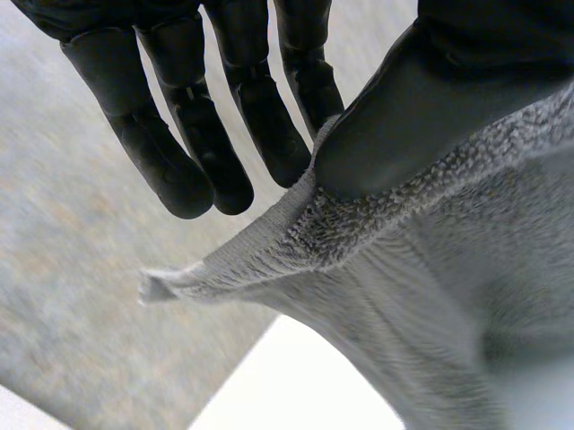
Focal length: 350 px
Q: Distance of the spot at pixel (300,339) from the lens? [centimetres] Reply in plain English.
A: The spot at pixel (300,339) lies at roughly 62.2 cm from the camera.
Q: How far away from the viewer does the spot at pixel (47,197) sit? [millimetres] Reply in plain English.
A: The spot at pixel (47,197) lies at roughly 597 mm from the camera.
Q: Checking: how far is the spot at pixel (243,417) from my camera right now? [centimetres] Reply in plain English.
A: Measured from the camera, the spot at pixel (243,417) is 57.7 cm away.
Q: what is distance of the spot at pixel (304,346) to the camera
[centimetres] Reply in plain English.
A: The range from the camera to the spot at pixel (304,346) is 60.0 cm.
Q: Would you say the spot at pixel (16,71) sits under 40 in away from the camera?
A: yes
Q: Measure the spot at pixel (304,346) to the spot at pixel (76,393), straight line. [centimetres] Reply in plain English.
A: The actual distance between the spot at pixel (304,346) and the spot at pixel (76,393) is close to 41.0 cm.
